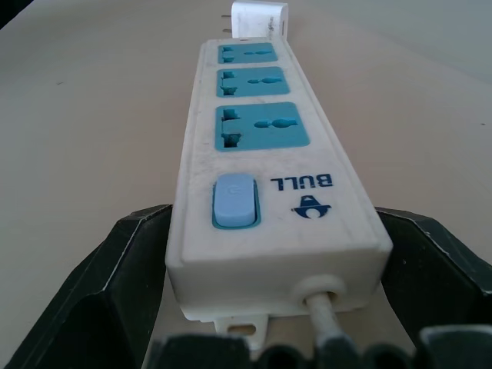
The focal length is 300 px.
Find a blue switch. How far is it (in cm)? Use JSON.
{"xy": [234, 211], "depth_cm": 7.5}
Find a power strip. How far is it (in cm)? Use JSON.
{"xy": [277, 226], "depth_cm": 7.5}
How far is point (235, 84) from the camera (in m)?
0.131
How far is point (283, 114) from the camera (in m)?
0.112
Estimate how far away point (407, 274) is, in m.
0.072
